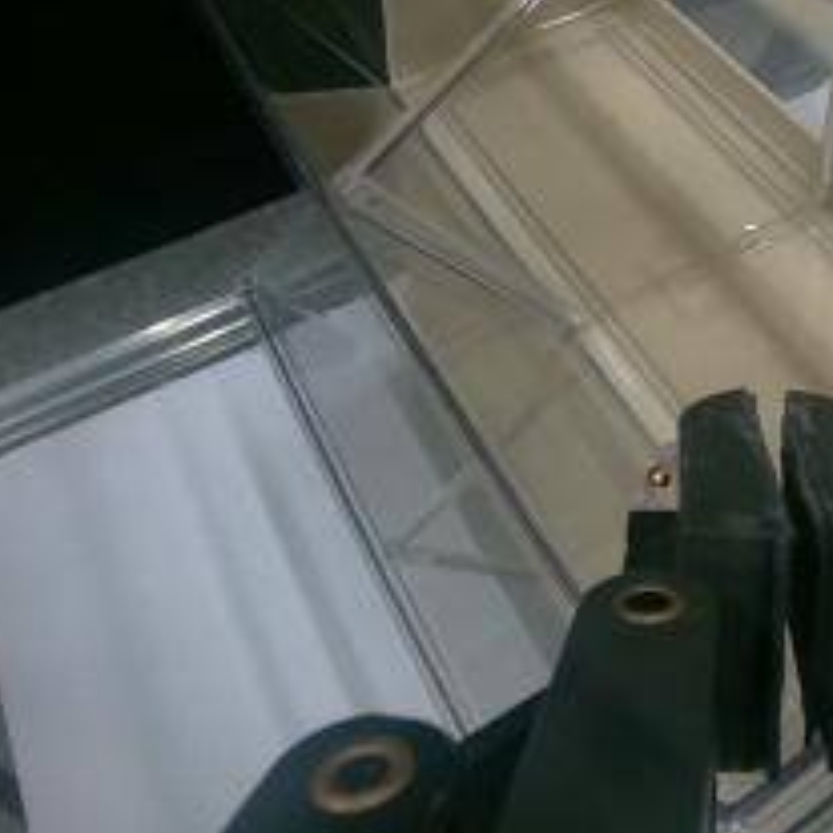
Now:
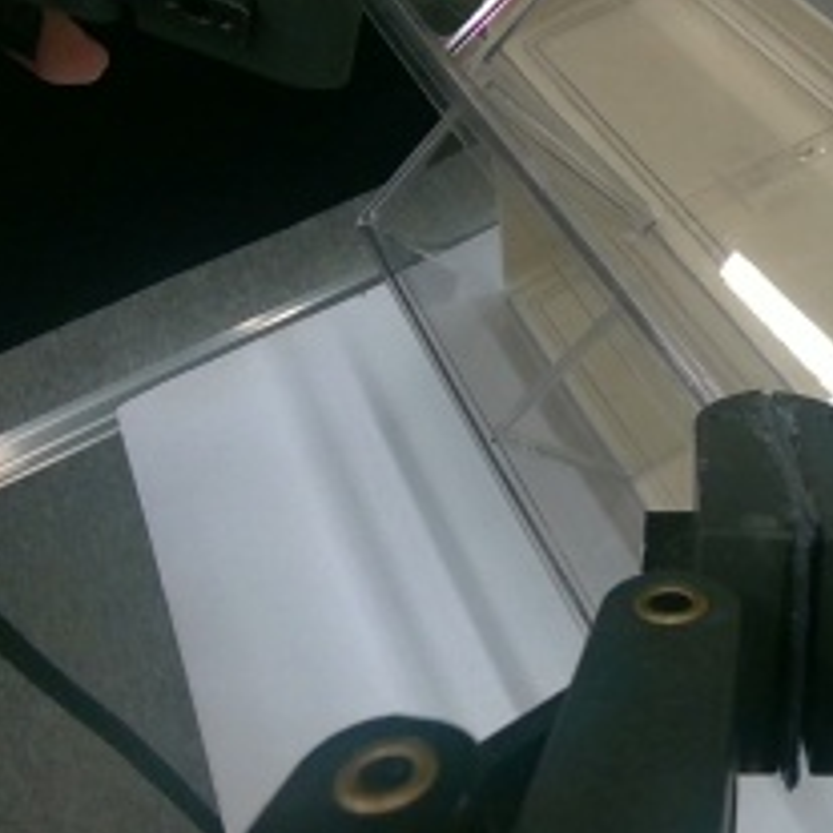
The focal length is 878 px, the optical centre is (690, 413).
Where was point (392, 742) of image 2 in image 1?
on the gripper
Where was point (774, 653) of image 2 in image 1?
on the gripper
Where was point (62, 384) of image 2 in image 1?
out of view
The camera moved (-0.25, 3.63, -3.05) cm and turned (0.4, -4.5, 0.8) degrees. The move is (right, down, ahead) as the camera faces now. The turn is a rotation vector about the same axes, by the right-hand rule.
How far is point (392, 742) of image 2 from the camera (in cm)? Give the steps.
Same point in image 1: it moves with the camera, so can't triangulate
Depth by eye ~ 5.9 cm
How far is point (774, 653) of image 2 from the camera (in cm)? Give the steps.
Same point in image 1: it moves with the camera, so can't triangulate
Depth by eye ~ 8.0 cm
